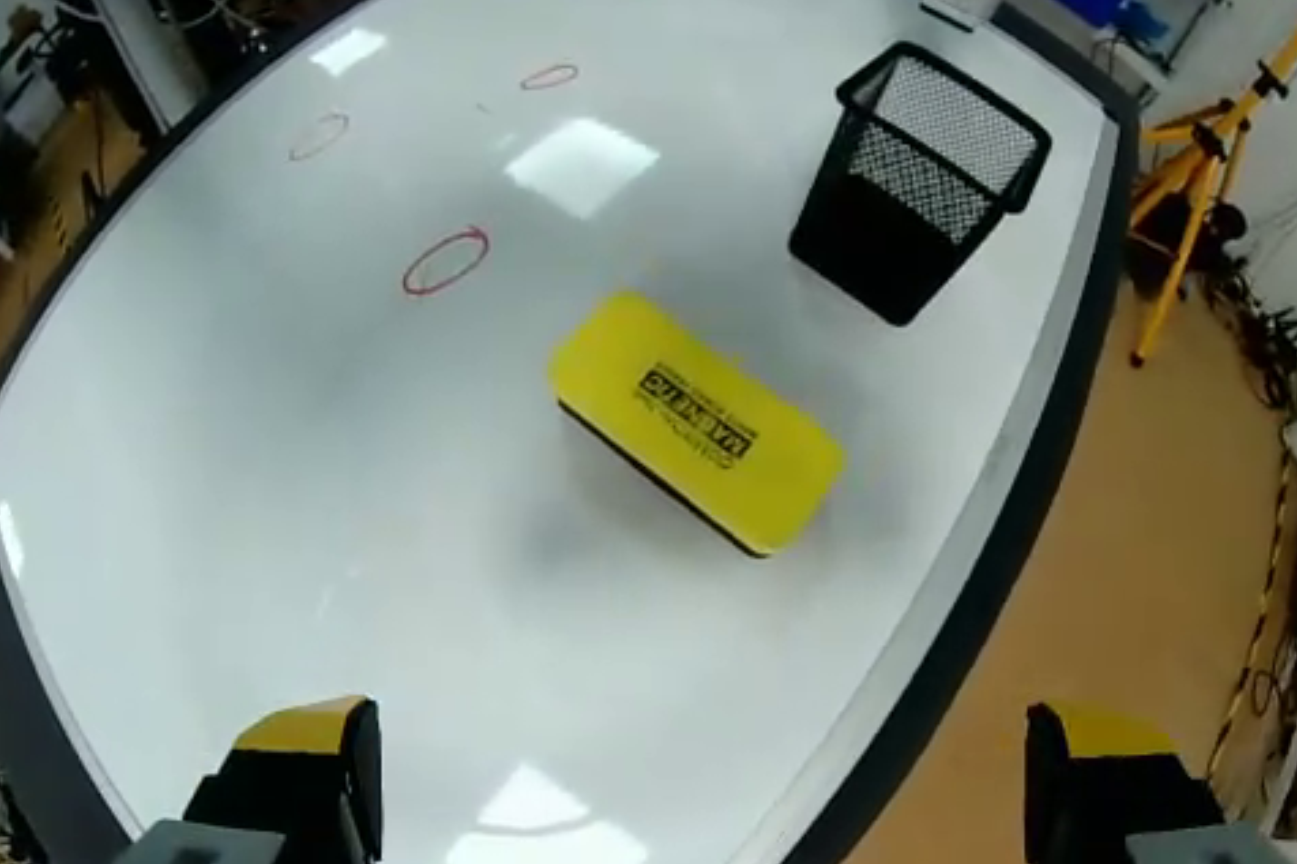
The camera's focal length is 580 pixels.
(1) How long does the yellow rectangular whiteboard eraser measure from end to end? I need it in m.
Solution: around 0.109 meters
(2) Do you know how wide the yellow rectangular whiteboard eraser is? I need it in m.
Solution: around 0.051 meters
